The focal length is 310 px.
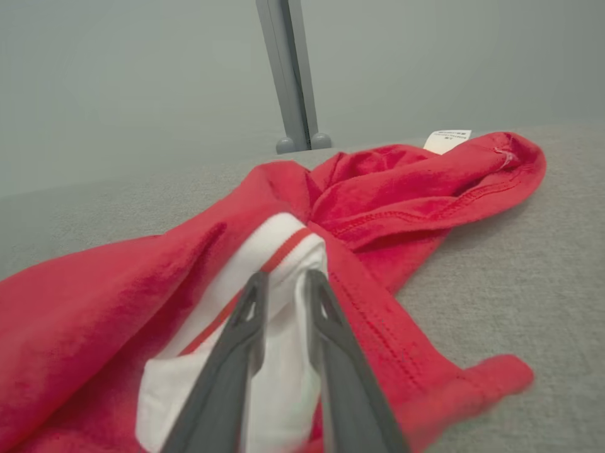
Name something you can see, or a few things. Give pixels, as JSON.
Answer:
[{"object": "garment", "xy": [67, 302]}]

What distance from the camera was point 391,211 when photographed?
165mm

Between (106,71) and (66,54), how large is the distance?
77 mm

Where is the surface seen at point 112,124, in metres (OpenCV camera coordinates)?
(-0.404, -0.218, 0.647)

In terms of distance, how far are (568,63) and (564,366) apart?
1.857 feet

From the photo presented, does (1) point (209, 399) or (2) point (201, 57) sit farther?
(2) point (201, 57)

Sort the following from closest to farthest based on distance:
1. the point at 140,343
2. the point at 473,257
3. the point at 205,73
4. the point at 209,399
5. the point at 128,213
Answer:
the point at 209,399
the point at 140,343
the point at 473,257
the point at 128,213
the point at 205,73

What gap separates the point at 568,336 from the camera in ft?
0.420

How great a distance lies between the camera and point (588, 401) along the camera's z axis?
0.108 m

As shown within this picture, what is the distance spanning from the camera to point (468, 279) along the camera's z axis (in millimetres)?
157

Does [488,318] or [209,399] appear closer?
[209,399]

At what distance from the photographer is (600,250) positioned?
16.0 centimetres

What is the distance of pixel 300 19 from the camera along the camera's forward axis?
506 millimetres

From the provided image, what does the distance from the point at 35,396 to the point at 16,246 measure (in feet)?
0.783

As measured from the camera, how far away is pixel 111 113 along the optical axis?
633 millimetres

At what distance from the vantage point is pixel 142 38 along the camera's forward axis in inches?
21.29

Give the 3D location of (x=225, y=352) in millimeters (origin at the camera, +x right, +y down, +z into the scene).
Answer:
(-17, 29, 67)
